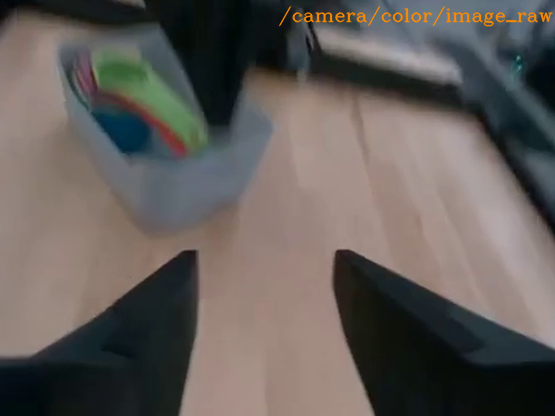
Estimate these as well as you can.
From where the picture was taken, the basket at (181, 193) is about 34cm away.
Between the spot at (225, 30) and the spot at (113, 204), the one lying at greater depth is the spot at (113, 204).
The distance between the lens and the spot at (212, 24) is 24cm.
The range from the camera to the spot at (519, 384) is 5cm.
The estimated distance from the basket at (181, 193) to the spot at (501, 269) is 36cm.
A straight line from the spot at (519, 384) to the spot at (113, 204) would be 36cm long.
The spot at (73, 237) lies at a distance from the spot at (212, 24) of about 21cm.
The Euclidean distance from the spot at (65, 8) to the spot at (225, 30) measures 42cm.
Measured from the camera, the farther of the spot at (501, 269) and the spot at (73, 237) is the spot at (501, 269).
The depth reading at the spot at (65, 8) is 53cm.
